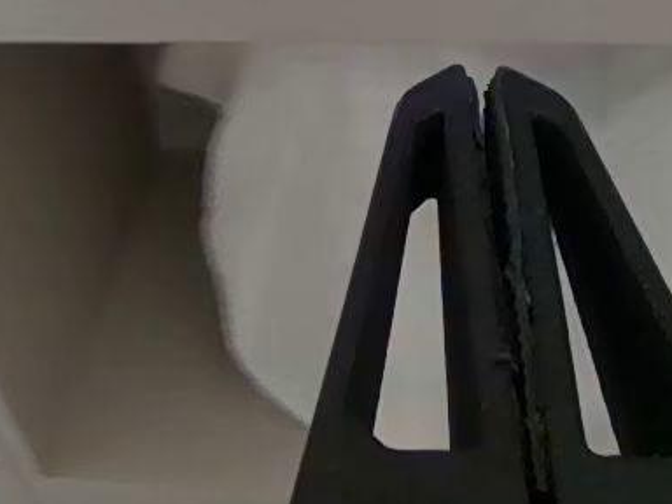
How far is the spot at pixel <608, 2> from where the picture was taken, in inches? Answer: approximately 18.1 in
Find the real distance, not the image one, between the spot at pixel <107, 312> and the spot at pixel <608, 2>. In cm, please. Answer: approximately 55.8 cm
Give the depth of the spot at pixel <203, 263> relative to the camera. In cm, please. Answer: approximately 93.6 cm
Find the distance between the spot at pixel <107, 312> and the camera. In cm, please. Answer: approximately 91.3 cm
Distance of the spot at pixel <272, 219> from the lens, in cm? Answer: approximately 71.4 cm
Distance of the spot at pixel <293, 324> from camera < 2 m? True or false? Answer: true
